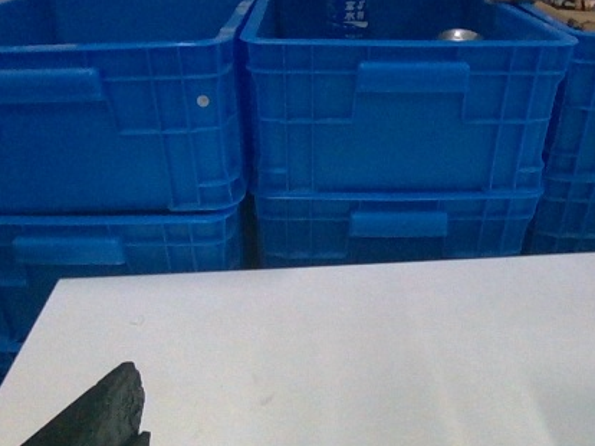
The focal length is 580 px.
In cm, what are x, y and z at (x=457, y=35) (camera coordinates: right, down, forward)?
(20.2, -23.6, 72.8)

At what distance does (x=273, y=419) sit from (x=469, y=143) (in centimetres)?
33.4

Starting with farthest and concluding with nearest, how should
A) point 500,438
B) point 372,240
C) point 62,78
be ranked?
point 372,240 → point 62,78 → point 500,438

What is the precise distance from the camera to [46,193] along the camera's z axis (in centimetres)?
55.9

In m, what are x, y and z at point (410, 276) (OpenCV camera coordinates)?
(0.110, 0.053, 0.561)

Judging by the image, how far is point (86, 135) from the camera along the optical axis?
1.731 ft

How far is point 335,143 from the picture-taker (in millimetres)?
577

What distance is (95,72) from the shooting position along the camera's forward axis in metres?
0.493

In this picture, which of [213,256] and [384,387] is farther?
[213,256]

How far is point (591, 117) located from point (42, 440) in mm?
646

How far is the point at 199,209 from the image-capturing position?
56.1cm

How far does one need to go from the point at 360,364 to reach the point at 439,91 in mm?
261

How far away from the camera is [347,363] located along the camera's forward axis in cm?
46.1

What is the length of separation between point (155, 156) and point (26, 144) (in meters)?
0.113

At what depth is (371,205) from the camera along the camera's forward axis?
1.986 ft

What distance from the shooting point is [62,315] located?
1.719 feet

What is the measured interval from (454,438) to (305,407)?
4.22 inches

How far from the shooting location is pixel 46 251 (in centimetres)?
57.0

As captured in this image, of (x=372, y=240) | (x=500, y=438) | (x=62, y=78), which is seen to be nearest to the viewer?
(x=500, y=438)

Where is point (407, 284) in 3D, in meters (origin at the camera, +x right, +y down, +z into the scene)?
(0.105, 0.059, 0.552)

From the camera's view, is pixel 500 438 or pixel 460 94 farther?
pixel 460 94

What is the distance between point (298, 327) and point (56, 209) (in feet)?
0.848

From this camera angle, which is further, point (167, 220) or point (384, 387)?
point (167, 220)
